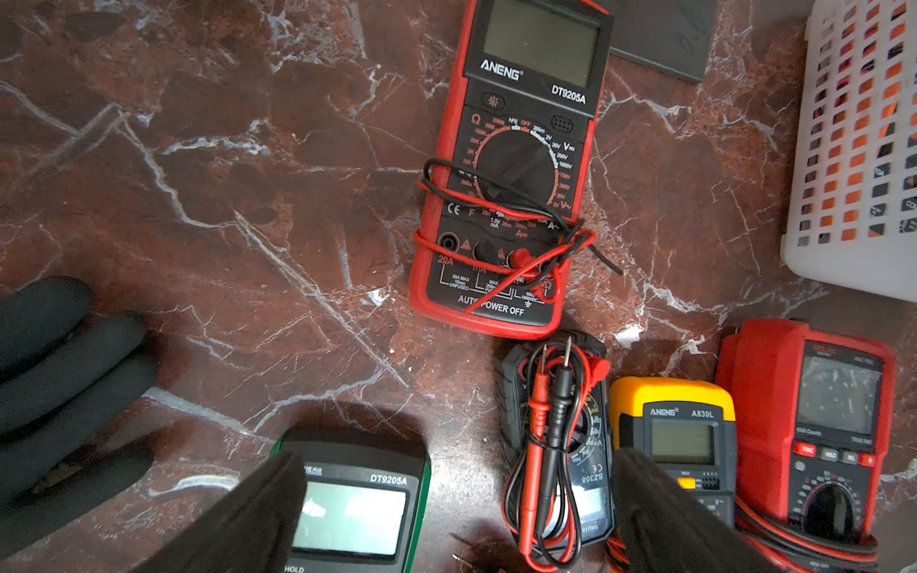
Q: If the gripper drifted off the red-cased multimeter @ (x=810, y=385) and ended up over the red-and-black multimeter @ (x=533, y=46), which way did it drift, right or left?
A: left
Q: When swapping the red-cased multimeter @ (x=810, y=385) and the red-and-black multimeter @ (x=533, y=46), which object travels toward the left of the frame: the red-cased multimeter @ (x=810, y=385) or the red-and-black multimeter @ (x=533, y=46)?
A: the red-cased multimeter
